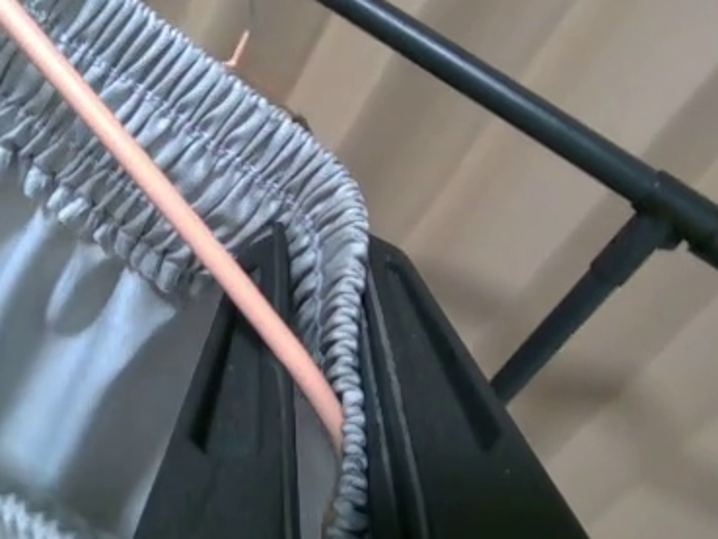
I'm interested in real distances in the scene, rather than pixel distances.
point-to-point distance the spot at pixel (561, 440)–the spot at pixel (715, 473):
13.8 cm
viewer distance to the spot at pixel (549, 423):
66.6 cm
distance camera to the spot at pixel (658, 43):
51.1 cm
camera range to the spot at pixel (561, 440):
67.0 cm
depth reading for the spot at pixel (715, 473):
65.0 cm
